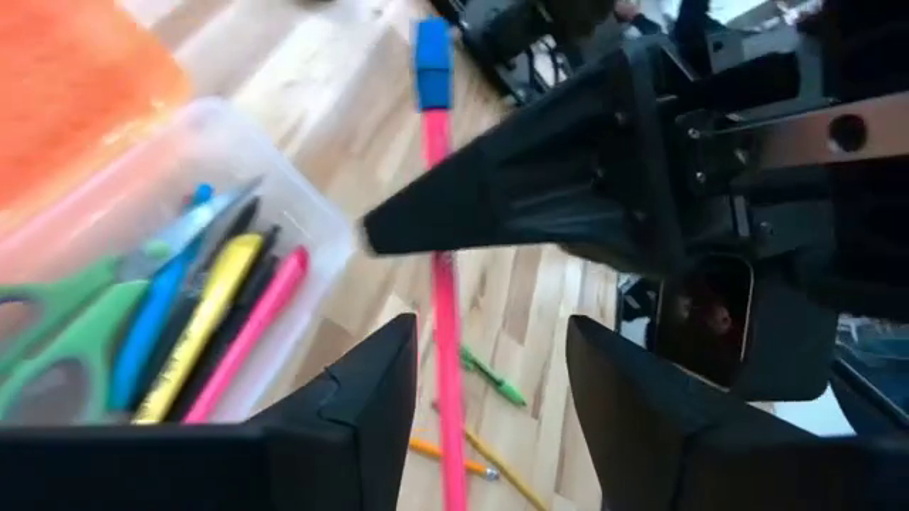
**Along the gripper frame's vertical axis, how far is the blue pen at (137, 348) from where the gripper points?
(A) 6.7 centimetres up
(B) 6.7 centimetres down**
(B)

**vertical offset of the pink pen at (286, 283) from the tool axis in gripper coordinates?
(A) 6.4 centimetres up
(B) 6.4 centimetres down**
(B)

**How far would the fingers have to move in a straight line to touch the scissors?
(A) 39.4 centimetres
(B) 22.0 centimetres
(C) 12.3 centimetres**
(B)

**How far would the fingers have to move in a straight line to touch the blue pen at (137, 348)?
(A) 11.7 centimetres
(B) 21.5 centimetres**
(B)

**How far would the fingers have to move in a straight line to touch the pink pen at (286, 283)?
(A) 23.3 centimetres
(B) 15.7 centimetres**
(A)

